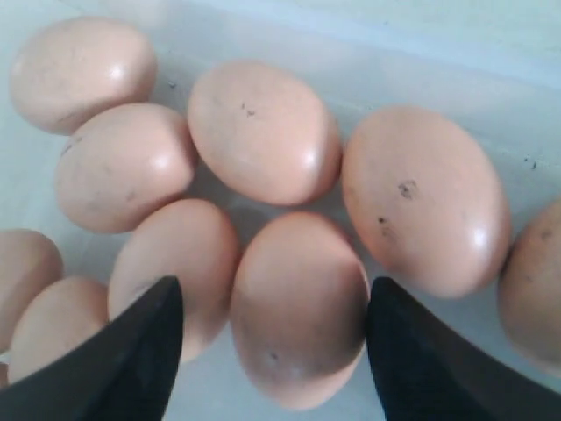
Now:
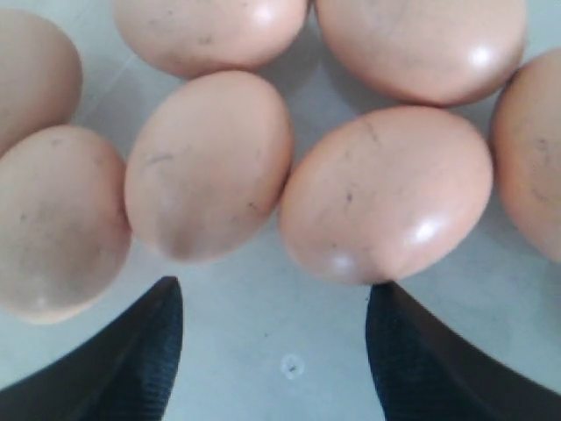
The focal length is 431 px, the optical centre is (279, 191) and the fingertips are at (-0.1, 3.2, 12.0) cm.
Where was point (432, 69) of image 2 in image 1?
[275, 177]
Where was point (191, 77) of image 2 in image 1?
[135, 225]
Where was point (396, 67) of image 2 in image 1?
[253, 180]
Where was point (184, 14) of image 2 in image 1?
[107, 188]
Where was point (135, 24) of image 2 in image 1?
[81, 212]
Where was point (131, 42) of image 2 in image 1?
[84, 225]
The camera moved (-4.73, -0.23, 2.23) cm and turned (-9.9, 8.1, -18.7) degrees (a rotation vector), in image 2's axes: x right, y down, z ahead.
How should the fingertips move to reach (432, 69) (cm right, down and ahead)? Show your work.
Match in image 1: (275, 177)
Lens distortion: small
Without the rotation = (275, 177) rotated by (9.9, -8.1, 18.7) degrees = (231, 91)
Disparity in x = 231 − 432 = -201 px
Pixels from centre = 231 − 279 = -48 px
Depth = (focal length × move right − pixels from centre × move ahead) / disparity = (431 × (-4.73) − (-48) × 2.23) / (-201) = (-2038.63 − (-107.04)) / (-201) = -1931.59 / (-201) = 9.6 cm
Right of the camera = (x − centre x) × depth / focal length = (432 − 279) × 9.6 / 431 = 3.4 cm
Down from the camera = (y − centre y) × depth / focal length = (69 − 191) × 9.6 / 431 = -2.7 cm
From the fingertips = (right, down, depth) − fingertips = (3.4, -2.7, 9.6) − (-0.1, 3.2, 12.0) = (3.5, -5.9, -2.4) cm
Between the fingers? no
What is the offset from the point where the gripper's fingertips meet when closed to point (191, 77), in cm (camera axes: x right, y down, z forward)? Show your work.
Match in image 1: (135, 225)
Lens distortion: small
Without the rotation = (135, 225) rotated by (9.9, -8.1, 18.7) degrees = (71, 89)
Disparity in x = 71 − 191 = -120 px
Pixels from centre = 71 − 279 = -208 px
Depth = (focal length × move right − pixels from centre × move ahead) / disparity = (431 × (-4.73) − (-208) × 2.23) / (-120) = (-2038.63 − (-463.84)) / (-120) = -1574.79 / (-120) = 13.1 cm
Right of the camera = (x − centre x) × depth / focal length = (191 − 279) × 13.1 / 431 = -2.7 cm
Down from the camera = (y − centre y) × depth / focal length = (77 − 191) × 13.1 / 431 = -3.5 cm
From the fingertips = (right, down, depth) − fingertips = (-2.7, -3.5, 13.1) − (-0.1, 3.2, 12.0) = (-2.6, -6.7, 1.1) cm
Between the fingers? no
